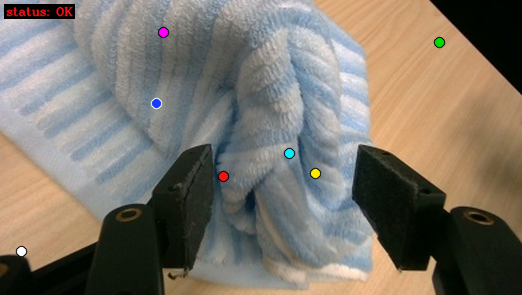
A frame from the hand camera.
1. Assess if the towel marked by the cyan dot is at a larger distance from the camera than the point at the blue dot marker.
No.
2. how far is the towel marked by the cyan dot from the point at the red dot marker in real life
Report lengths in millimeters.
35 millimeters.
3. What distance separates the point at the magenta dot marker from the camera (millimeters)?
120 millimeters.
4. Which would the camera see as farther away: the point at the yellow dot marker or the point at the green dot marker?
The point at the green dot marker.
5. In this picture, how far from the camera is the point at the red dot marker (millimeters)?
126 millimeters.
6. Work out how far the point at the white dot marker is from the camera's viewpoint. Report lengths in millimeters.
125 millimeters.
